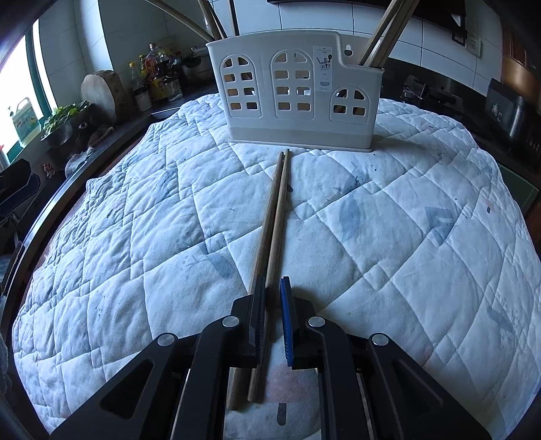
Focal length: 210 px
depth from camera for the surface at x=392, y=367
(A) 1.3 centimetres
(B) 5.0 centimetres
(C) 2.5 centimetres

(B)

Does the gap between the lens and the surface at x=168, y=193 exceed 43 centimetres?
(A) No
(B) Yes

(A)

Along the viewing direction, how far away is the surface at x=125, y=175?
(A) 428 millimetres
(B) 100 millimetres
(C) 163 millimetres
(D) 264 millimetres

(D)

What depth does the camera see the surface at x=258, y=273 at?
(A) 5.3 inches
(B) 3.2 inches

(A)

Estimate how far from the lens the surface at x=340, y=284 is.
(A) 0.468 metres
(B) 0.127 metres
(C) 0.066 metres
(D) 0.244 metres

(B)

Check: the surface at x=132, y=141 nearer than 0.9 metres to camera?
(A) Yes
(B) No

(A)

